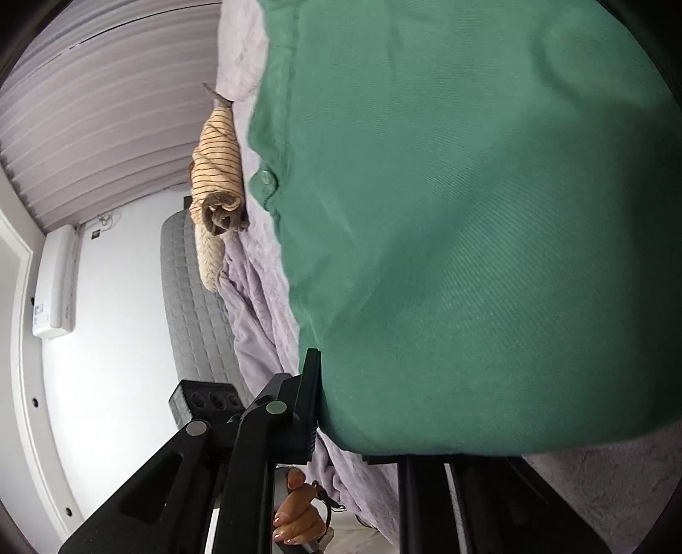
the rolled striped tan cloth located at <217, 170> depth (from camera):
0.573 metres
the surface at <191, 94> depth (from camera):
1.061 metres
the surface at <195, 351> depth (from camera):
1.104 metres
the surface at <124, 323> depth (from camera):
1.180 metres
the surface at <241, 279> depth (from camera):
0.778 metres
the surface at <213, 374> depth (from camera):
1.064 metres
